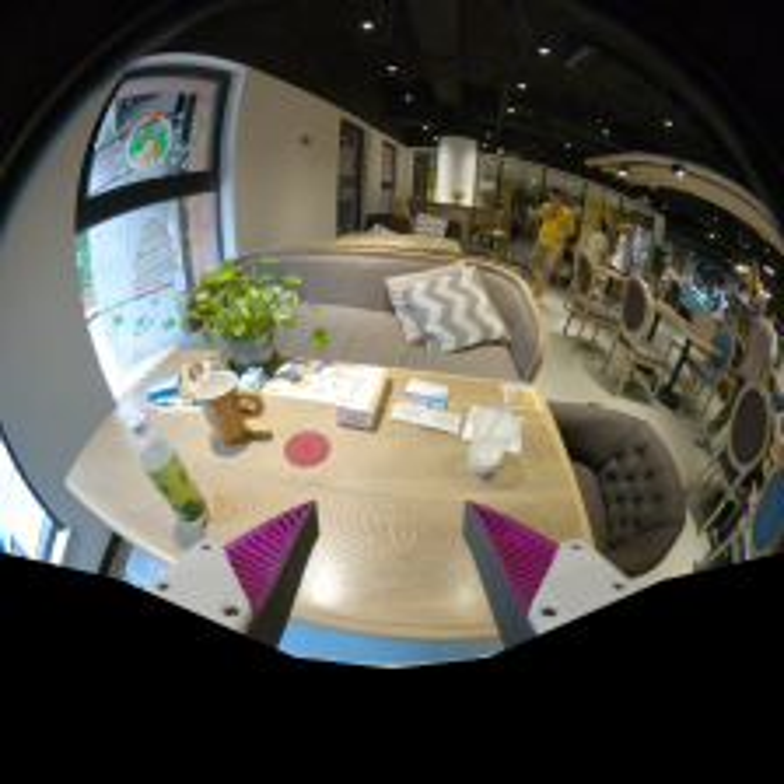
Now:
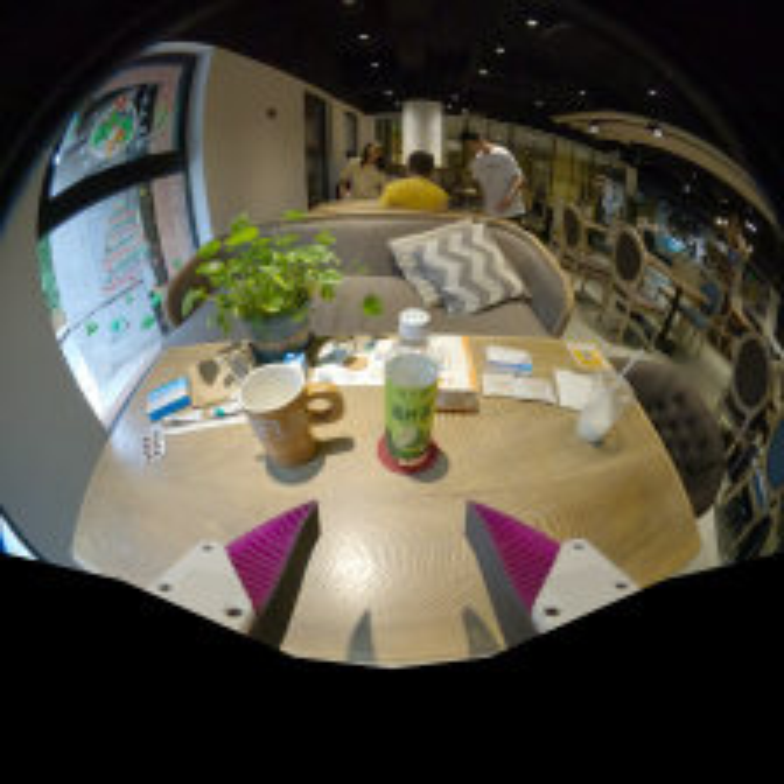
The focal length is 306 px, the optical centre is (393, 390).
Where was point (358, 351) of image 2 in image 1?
[307, 372]
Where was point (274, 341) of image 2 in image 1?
[243, 356]
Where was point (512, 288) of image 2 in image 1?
[491, 331]
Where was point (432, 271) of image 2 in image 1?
[416, 310]
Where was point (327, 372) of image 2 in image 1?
[277, 385]
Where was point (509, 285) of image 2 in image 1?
[488, 327]
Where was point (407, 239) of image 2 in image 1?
[404, 278]
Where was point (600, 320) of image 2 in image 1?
[603, 370]
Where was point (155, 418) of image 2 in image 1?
[151, 398]
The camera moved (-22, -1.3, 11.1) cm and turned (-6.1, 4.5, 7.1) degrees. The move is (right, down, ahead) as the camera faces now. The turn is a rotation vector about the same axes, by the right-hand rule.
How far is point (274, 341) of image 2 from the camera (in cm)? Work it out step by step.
In image 1: (243, 356)
Lens distortion: too large to triangulate
Depth ≈ 54.6 cm
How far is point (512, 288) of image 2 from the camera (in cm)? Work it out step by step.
In image 1: (491, 331)
Lens distortion: too large to triangulate
Depth ≈ 122.3 cm
